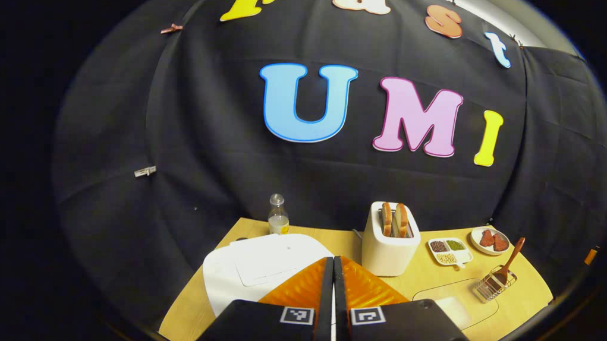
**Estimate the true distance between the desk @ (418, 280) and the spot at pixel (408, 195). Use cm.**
36.0 cm

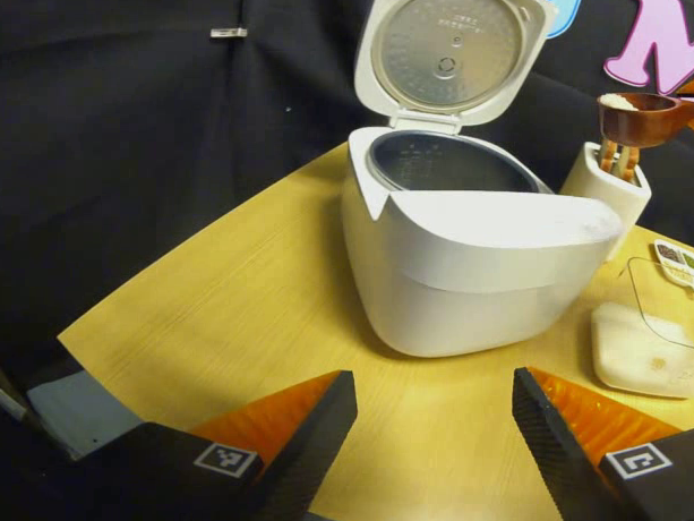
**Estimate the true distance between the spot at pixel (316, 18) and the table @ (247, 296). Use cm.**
74.8 cm

